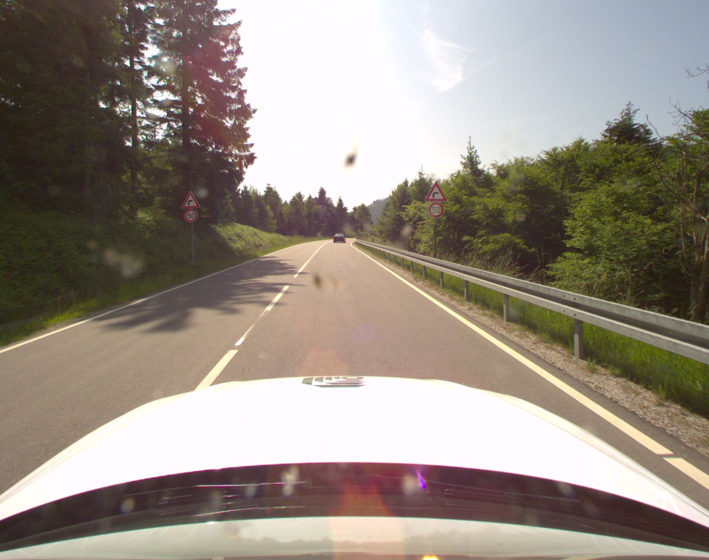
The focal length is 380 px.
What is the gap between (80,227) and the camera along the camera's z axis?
13.4 meters

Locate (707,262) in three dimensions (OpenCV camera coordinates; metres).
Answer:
(11.74, -0.67, 13.60)

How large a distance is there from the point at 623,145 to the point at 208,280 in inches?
782

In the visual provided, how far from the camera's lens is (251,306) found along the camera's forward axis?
7.86 metres

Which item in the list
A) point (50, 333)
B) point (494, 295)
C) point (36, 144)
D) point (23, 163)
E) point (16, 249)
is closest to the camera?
point (50, 333)

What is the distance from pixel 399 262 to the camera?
1840 cm

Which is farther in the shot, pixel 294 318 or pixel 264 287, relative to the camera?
pixel 264 287

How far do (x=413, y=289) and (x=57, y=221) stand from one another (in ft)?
42.0

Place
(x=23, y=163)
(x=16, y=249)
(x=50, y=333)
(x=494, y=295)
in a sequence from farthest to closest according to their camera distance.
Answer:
(x=23, y=163) → (x=16, y=249) → (x=494, y=295) → (x=50, y=333)

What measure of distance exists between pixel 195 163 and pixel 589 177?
2423cm

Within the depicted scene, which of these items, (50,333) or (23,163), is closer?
(50,333)

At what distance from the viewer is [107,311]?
814cm

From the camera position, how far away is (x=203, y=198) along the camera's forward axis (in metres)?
26.1

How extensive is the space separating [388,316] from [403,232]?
39.5 meters

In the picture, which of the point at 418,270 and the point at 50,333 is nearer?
the point at 50,333

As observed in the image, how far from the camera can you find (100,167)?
16.7m

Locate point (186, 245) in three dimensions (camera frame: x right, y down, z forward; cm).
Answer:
(-952, -191, 2067)

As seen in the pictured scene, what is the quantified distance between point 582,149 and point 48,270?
910 inches

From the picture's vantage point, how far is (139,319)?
708 centimetres

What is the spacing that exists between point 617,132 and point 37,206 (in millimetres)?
30558

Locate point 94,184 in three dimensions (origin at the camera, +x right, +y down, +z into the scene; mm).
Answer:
(-11263, -4059, 15194)

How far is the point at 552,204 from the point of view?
67.6 feet

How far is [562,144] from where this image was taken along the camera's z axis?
71.1 ft
